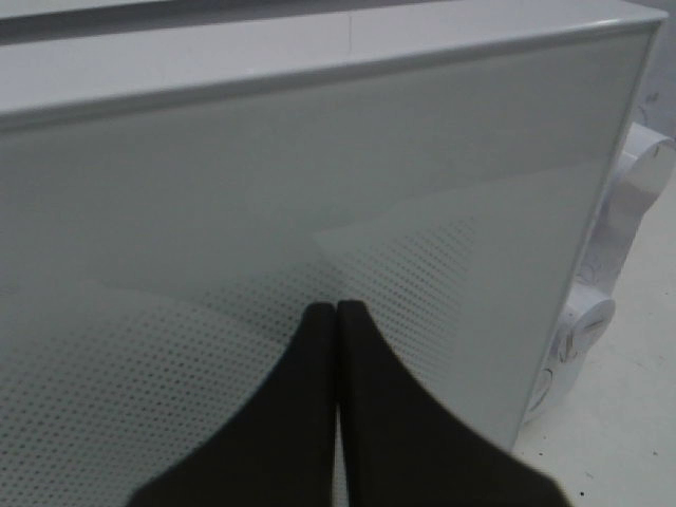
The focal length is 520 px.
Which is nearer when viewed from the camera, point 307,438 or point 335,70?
point 307,438

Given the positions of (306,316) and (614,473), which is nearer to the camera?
(306,316)

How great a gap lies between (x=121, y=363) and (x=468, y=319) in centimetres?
9.6

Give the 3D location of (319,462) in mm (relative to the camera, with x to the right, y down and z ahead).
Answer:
(-2, 28, 63)

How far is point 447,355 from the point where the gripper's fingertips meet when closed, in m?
0.052

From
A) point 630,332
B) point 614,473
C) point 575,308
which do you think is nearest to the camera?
point 575,308

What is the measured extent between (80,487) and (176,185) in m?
0.073

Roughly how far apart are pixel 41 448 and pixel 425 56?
0.361 feet

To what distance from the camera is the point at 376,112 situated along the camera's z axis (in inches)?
4.17

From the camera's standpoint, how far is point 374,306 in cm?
13.2

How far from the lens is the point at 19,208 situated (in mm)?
84

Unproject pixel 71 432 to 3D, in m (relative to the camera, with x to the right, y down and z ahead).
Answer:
(-0.054, 0.041, 0.107)

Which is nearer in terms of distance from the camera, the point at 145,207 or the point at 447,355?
the point at 145,207

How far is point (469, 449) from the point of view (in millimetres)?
65

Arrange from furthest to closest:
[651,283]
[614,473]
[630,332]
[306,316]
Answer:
[651,283]
[630,332]
[614,473]
[306,316]

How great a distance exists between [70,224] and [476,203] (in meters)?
0.092

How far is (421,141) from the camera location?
11.5cm

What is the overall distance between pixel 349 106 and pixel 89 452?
9.1cm

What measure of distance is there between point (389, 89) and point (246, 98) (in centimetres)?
3.0

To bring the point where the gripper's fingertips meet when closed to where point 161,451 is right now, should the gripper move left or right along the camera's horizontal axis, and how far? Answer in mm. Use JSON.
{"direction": "left", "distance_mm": 40}

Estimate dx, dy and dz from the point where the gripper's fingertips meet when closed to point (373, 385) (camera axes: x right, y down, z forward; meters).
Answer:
(0.006, -0.007, -0.038)

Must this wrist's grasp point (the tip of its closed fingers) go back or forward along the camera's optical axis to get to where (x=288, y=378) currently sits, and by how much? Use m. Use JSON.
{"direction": "back", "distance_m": 0.035}

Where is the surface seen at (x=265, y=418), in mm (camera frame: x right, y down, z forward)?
(-10, 27, 74)

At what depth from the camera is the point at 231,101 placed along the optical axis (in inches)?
3.61

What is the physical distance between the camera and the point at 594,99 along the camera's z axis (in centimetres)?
13.3

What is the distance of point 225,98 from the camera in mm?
91

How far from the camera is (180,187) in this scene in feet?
0.311
